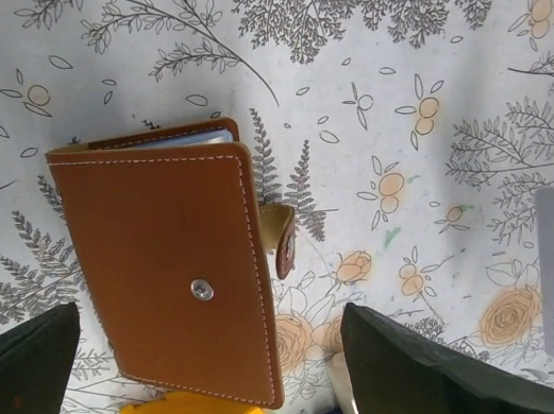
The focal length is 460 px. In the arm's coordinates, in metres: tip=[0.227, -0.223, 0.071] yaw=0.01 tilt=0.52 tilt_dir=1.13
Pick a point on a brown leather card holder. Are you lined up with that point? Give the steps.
Brown leather card holder: at (174, 231)
Where the gripper would land: (203, 296)
Error right in the picture ≈ -0.010 m
Error up in the picture ≈ 0.025 m
Picture right, in the arm's axes = (cos(yaw), sin(yaw)) = (cos(0.01), sin(0.01)) = (1.000, 0.010)
Picture up, in the arm's axes = (-sin(yaw), cos(yaw)) = (-0.010, 1.000)
Move = error right · picture right + error up · picture up = -0.010 · (1.000, 0.010) + 0.025 · (-0.010, 1.000) = (-0.010, 0.025) m
New position = tip + move = (0.227, -0.223) + (-0.010, 0.025) = (0.217, -0.198) m
Distance to move = √((-0.010)² + 0.025²) = 0.027 m
Lined up (within 0.02 m)? 0.027 ≥ 0.02, so no
